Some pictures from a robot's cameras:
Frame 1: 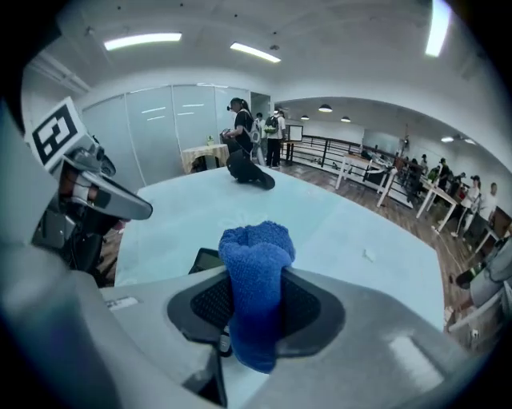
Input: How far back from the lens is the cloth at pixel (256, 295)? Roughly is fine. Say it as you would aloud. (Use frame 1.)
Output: seven centimetres
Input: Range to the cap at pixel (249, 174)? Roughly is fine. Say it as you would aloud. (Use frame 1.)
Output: forty-nine centimetres
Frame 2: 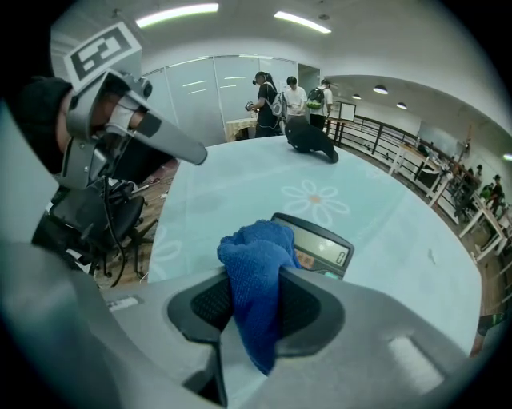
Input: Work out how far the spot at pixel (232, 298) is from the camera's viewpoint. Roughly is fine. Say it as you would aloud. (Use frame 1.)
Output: eight centimetres
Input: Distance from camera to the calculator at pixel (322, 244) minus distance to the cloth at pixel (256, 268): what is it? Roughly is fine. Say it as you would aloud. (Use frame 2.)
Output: five centimetres
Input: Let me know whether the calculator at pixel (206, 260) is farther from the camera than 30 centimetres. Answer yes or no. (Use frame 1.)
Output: no
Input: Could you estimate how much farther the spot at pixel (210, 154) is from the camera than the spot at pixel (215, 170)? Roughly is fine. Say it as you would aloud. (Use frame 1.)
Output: one hundred forty centimetres
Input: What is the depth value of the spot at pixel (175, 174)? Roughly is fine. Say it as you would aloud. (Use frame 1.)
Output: two hundred seventy-six centimetres
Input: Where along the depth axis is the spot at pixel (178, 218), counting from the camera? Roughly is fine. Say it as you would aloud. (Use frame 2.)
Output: twenty-three centimetres
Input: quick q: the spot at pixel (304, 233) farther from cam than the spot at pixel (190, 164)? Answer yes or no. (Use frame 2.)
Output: no
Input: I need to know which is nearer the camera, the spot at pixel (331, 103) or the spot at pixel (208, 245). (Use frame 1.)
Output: the spot at pixel (208, 245)
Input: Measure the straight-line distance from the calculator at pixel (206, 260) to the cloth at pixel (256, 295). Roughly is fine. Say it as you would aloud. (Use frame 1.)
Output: fifteen centimetres
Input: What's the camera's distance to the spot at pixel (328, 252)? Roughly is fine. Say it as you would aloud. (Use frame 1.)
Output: twenty-five centimetres
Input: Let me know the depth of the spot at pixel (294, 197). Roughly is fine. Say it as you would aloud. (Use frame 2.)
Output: twenty-six centimetres
